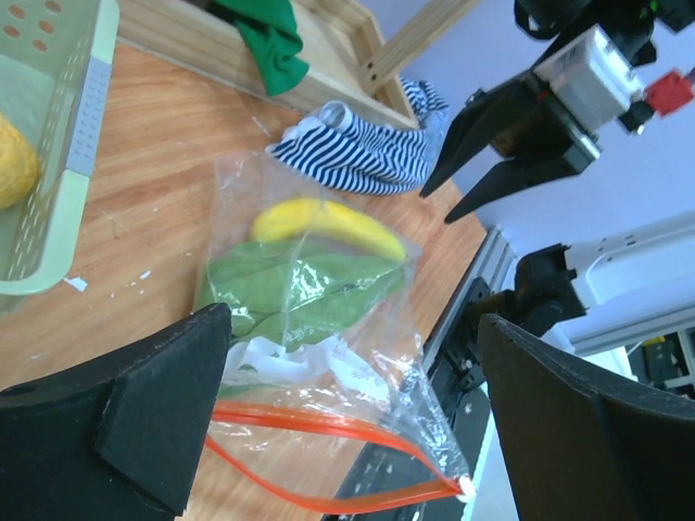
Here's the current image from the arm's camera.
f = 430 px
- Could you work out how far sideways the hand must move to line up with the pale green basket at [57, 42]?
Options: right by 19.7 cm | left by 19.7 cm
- left by 19.7 cm
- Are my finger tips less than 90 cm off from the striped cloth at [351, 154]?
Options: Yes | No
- Yes
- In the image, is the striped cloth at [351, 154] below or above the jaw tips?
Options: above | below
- above
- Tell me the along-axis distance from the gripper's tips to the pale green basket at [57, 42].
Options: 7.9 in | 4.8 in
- 7.9 in
